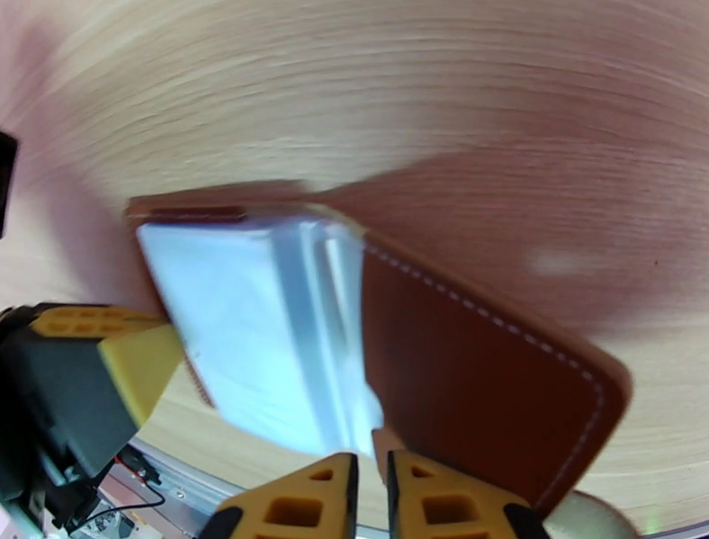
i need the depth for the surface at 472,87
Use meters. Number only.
0.068
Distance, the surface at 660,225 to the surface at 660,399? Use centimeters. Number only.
6.8
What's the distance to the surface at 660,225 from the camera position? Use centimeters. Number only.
6.6
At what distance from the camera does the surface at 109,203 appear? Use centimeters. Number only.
12.1
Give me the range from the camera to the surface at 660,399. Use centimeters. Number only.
8.9
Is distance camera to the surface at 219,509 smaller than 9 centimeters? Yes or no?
Yes.
